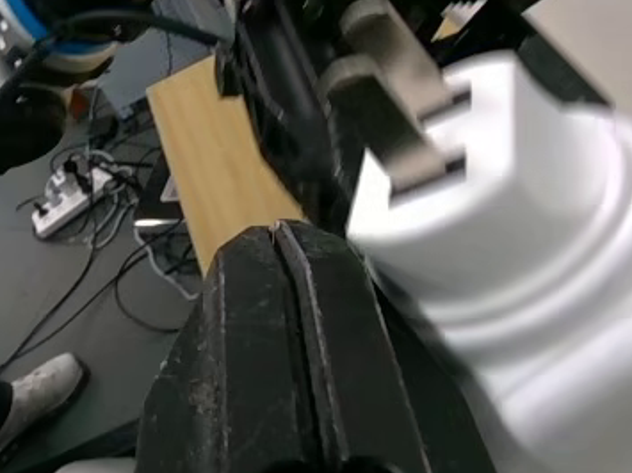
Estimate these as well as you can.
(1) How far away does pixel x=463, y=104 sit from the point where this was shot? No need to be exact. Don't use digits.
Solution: nine centimetres
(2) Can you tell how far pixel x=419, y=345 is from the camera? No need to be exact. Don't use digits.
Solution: seven centimetres
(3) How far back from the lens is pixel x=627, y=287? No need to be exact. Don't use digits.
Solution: seven centimetres
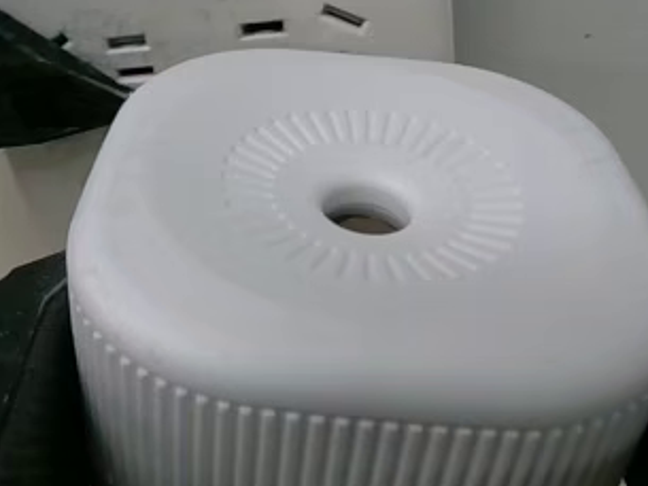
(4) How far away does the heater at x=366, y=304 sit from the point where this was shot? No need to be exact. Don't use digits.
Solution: seven centimetres
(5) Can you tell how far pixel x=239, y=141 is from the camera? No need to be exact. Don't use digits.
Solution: nine centimetres
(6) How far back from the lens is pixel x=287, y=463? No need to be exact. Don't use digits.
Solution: seven centimetres
